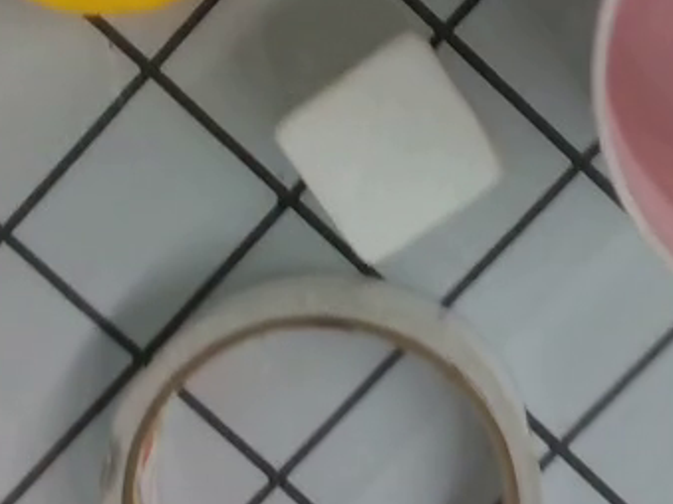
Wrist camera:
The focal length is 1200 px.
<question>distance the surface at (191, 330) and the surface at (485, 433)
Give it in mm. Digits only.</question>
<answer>70</answer>
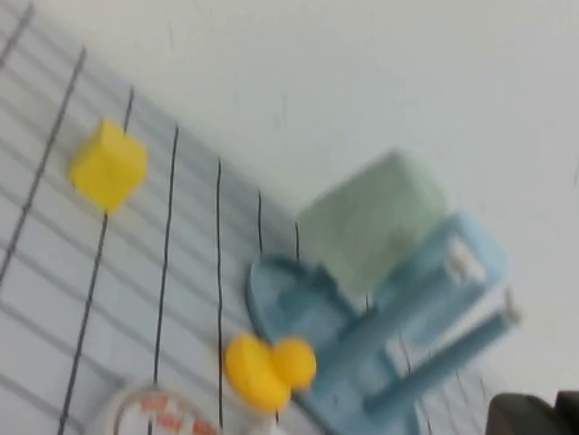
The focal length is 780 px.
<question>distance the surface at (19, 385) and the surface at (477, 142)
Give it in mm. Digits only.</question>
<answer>512</answer>
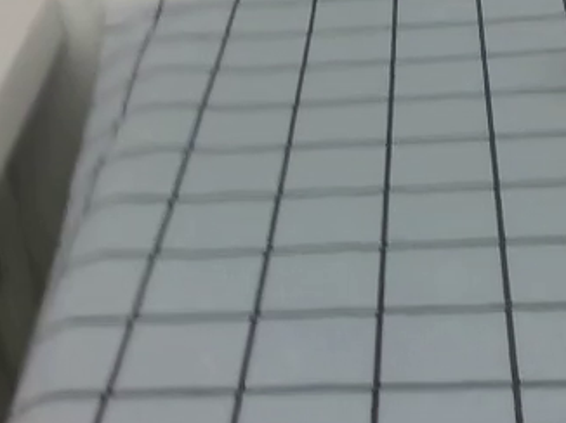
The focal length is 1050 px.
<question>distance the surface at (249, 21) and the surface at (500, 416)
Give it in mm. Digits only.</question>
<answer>344</answer>
